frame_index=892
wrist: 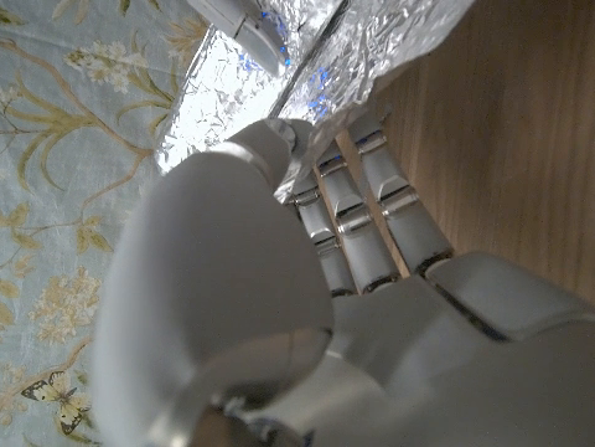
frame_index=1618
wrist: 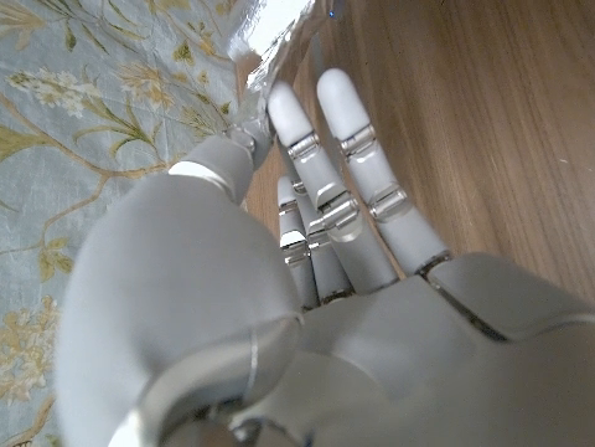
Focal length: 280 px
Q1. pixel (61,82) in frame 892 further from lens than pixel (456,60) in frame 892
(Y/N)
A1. Y.

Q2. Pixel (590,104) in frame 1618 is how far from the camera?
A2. 229 millimeters.

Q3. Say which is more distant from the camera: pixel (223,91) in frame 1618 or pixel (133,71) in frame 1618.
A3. Pixel (223,91) in frame 1618.

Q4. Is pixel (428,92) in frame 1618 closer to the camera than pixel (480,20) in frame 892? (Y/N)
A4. N.

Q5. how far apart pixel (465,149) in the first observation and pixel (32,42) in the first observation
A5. 569 millimeters.

